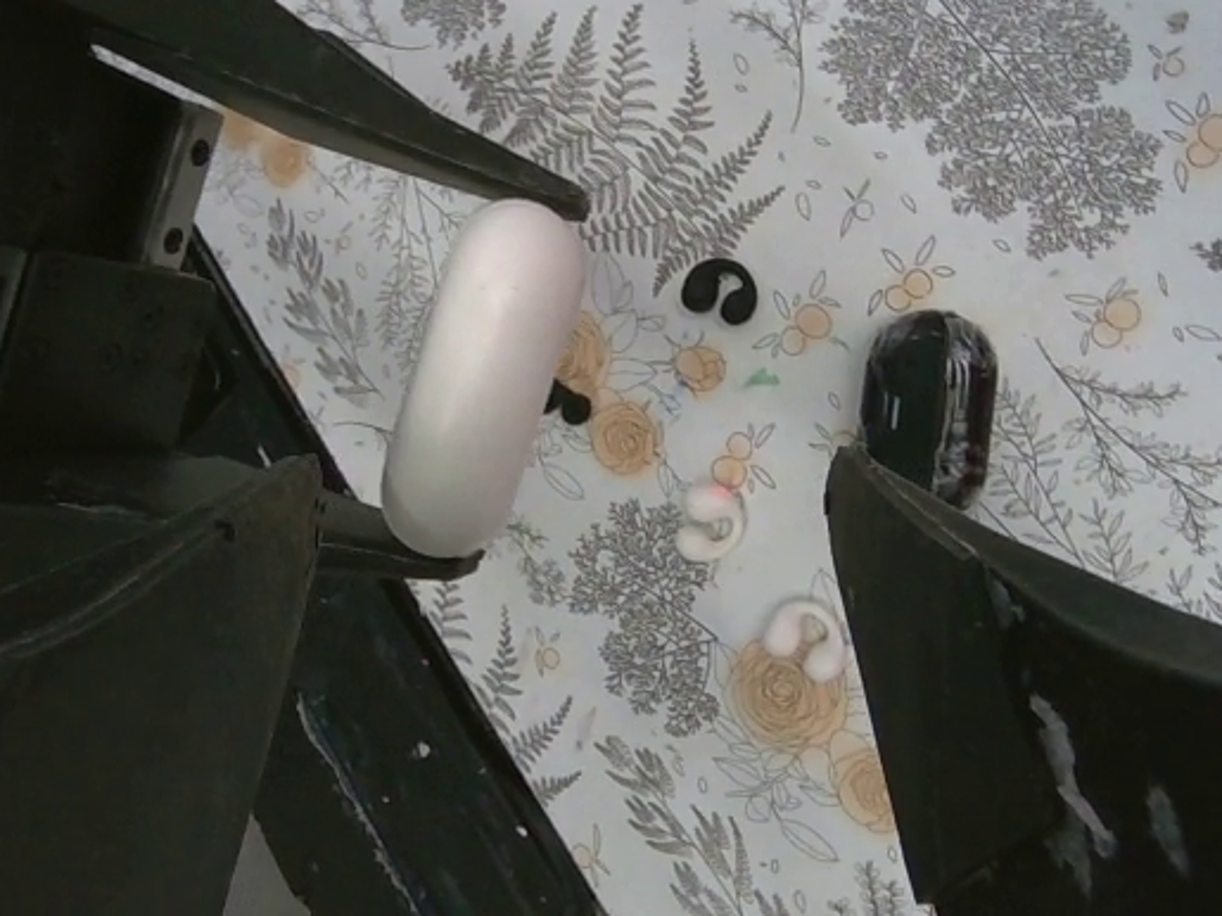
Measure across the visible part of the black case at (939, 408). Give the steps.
Physical span ≈ 3.8 cm
Endpoints: (863, 398), (992, 415)
Span in pixels = √((992 - 863)² + (415 - 398)²) = 130 px
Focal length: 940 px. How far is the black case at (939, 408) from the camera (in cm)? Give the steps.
Depth = focal length × physical span / span in pixels = 940 × 3.8 / 130 = 27.5 cm
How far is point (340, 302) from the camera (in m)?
0.42
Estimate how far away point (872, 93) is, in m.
0.32
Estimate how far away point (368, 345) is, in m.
0.41
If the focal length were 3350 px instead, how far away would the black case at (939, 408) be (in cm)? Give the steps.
Depth = focal length × physical span / span in pixels = 3350 × 3.8 / 130 = 97.9 cm
